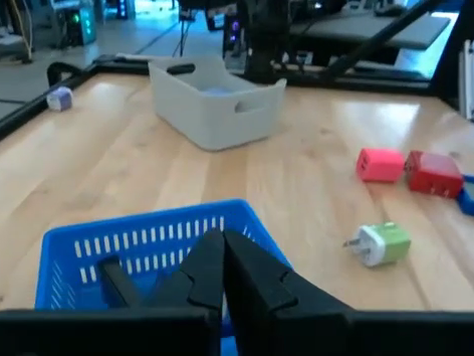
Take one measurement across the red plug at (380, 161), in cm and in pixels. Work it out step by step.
Real span ≈ 3.8 cm
Edges: (379, 181), (381, 149)
Span in the image = √((381 - 379)² + (181 - 149)²) = 32 px
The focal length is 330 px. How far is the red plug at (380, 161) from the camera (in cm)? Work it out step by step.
Distance from the camera = focal length × real span / span in the image = 330 × 3.8 / 32 = 39.2 cm
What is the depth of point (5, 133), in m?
0.473
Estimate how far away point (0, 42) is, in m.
3.742
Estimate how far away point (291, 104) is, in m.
0.609
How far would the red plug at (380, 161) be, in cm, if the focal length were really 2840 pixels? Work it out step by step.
Distance from the camera = focal length × real span / span in the image = 2840 × 3.8 / 32 = 337.2 cm
